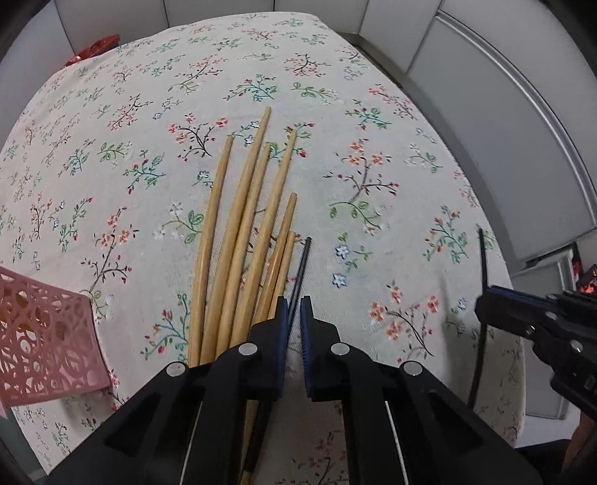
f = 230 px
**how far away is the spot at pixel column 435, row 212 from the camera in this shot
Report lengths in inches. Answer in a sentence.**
The spot at pixel column 435, row 212 is at a depth of 6.3 inches.

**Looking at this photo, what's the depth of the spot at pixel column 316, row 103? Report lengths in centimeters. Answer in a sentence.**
The range from the camera to the spot at pixel column 316, row 103 is 18.7 centimeters.

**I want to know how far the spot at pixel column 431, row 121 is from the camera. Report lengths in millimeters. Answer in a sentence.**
Relative to the camera, the spot at pixel column 431, row 121 sits at a depth of 643 millimeters.

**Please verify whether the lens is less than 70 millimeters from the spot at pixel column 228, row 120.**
No.

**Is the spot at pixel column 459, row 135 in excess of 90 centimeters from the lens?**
No.

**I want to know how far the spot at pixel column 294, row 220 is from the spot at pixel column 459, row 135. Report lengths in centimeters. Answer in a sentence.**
Going straight from the spot at pixel column 294, row 220 to the spot at pixel column 459, row 135 covers 71.8 centimeters.

